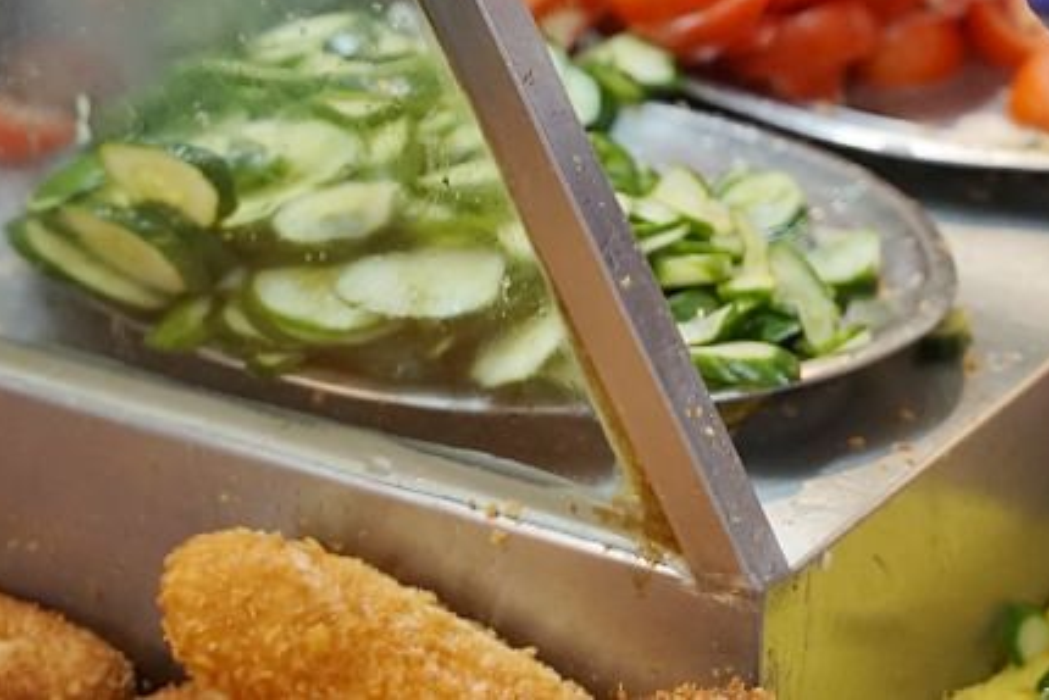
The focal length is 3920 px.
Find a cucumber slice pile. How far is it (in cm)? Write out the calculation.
Pixel: (413, 220)
Opposite edges: (45, 179), (877, 274)
Span in the image = sqrt((877 - 45)^2 + (274 - 179)^2) = 837 px
Real span: about 28.9 cm
Depth = focal length * real span / span in the image = 3920 * 28.9 / 837 = 135.4 cm
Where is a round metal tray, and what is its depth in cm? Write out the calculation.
Pixel: (706, 157)
Opposite edges: (145, 359), (935, 228)
Span in the image = sqrt((935 - 145)^2 + (359 - 228)^2) = 801 px
Real span: about 31.2 cm
Depth = focal length * real span / span in the image = 3920 * 31.2 / 801 = 152.7 cm
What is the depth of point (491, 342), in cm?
130.7
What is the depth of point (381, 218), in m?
1.32
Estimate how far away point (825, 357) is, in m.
1.38
